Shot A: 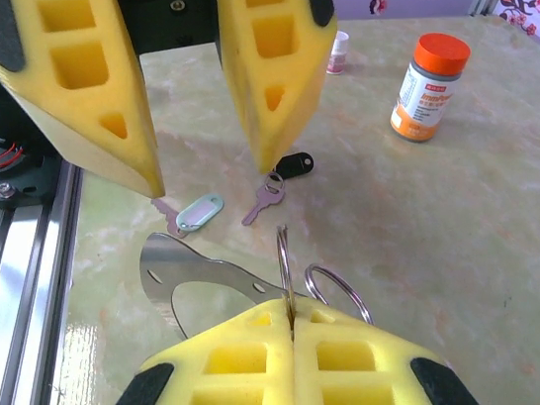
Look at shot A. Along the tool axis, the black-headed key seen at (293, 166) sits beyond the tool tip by 0.280 m.
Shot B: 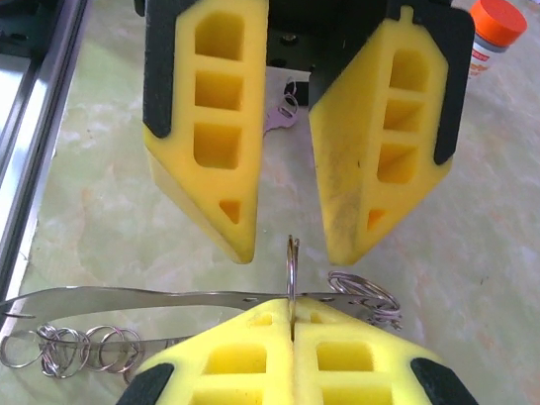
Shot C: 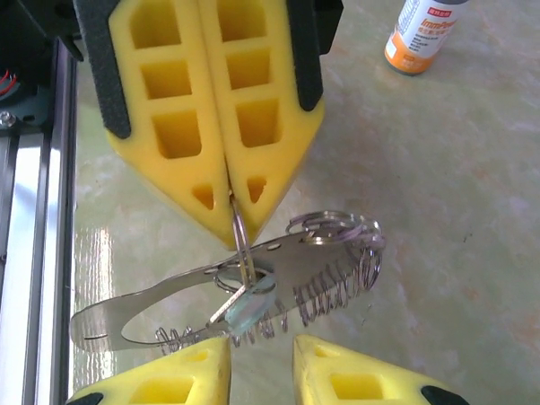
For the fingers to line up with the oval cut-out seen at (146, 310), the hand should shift 0.086 m left.
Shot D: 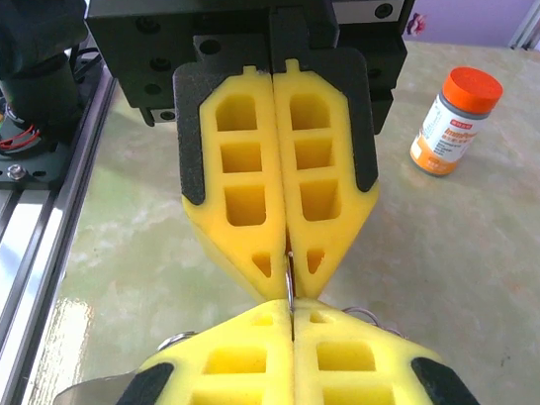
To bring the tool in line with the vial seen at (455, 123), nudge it right.
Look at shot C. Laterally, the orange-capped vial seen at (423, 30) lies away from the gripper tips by 0.160 m right.
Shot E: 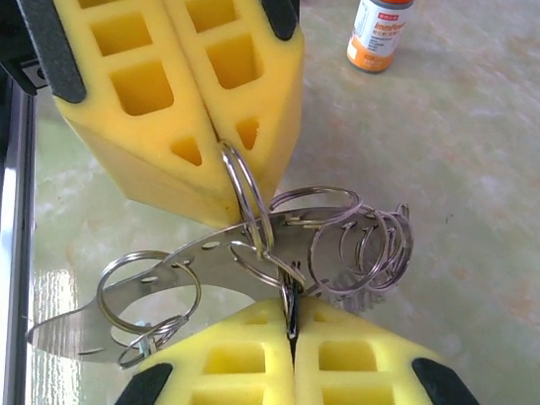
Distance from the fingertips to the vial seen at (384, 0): 0.356 m.
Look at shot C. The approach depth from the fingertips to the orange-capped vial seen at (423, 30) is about 0.309 m.
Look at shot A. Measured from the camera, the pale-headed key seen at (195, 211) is 0.342 m away.
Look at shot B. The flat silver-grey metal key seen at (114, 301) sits 0.170 m from the gripper's fingertips.
